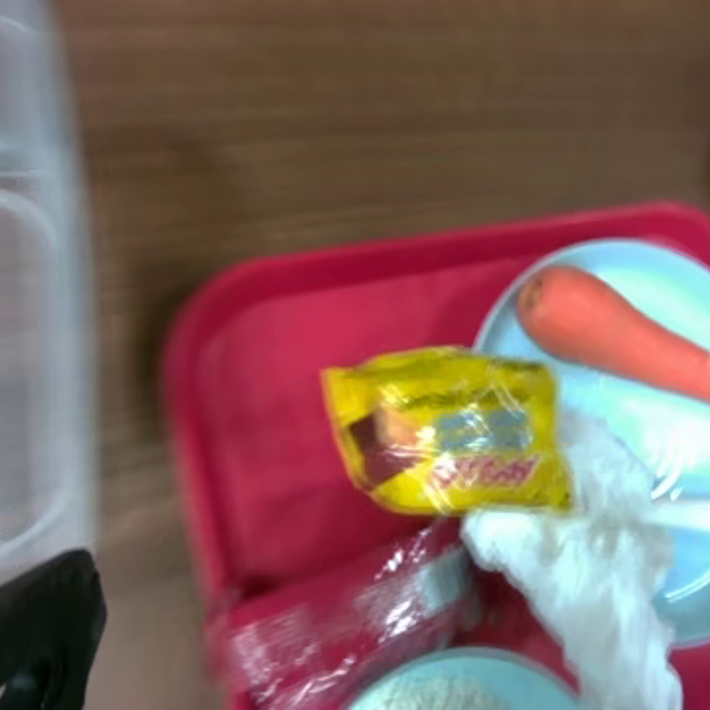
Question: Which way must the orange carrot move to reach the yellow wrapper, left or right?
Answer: left

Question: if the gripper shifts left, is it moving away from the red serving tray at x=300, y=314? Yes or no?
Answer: no

